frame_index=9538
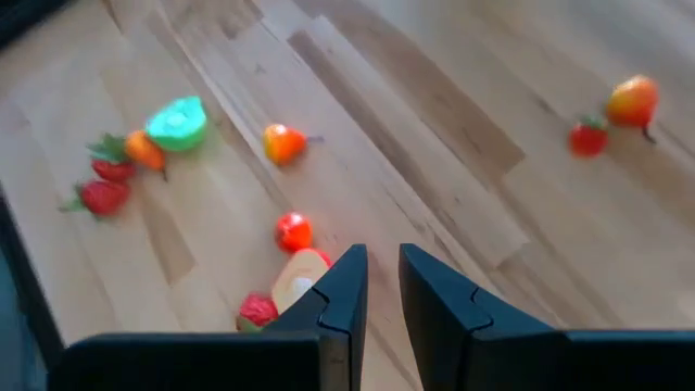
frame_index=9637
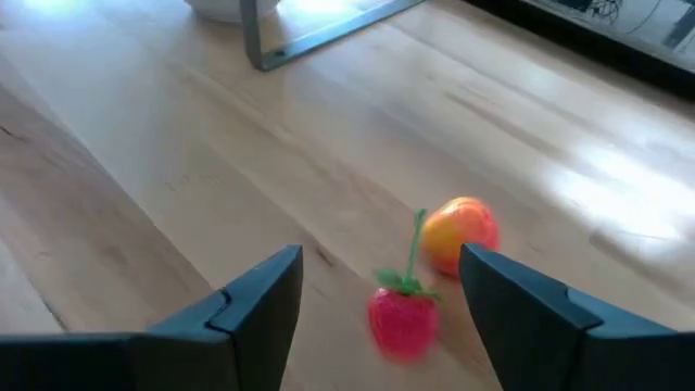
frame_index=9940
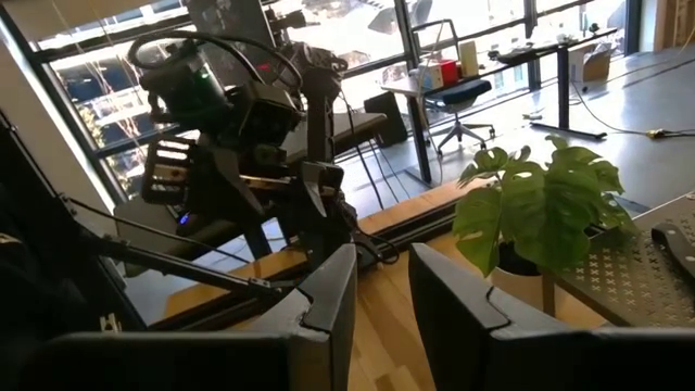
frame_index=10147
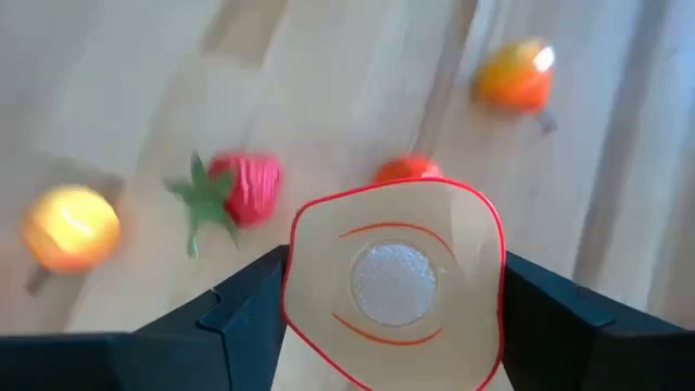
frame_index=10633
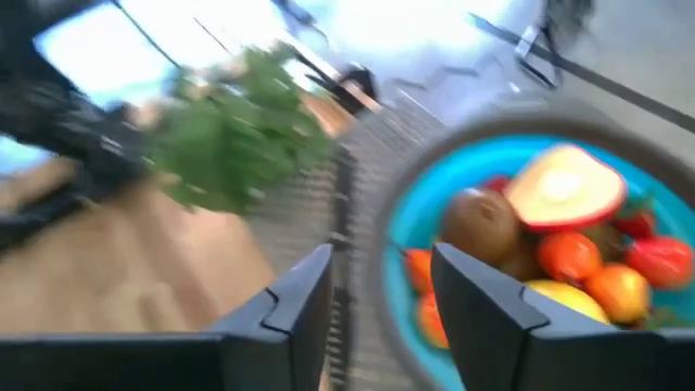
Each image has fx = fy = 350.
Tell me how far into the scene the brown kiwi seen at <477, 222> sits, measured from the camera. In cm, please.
Approx. 21.1 centimeters.
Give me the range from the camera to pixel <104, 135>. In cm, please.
Approx. 54.0 centimeters.
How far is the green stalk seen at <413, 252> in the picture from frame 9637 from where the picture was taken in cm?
Approx. 15.3 centimeters.
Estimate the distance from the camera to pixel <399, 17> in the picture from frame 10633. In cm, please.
Approx. 214.9 centimeters.
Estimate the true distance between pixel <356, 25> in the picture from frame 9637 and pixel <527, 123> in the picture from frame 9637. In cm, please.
Approx. 14.7 centimeters.
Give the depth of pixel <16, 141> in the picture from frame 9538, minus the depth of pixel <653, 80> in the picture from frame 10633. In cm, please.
-117.3 centimeters.
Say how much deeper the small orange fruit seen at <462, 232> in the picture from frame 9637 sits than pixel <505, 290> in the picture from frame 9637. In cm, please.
Approx. 5.3 centimeters.
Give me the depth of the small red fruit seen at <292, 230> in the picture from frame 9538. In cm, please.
Approx. 26.6 centimeters.
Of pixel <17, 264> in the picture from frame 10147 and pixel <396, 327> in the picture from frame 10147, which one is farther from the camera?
Pixel <17, 264> in the picture from frame 10147.
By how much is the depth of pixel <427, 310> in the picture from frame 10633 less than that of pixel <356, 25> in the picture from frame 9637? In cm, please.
7.0 centimeters.
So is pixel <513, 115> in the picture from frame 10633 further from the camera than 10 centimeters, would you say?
Yes.
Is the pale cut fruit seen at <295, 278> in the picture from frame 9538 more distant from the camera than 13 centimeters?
Yes.
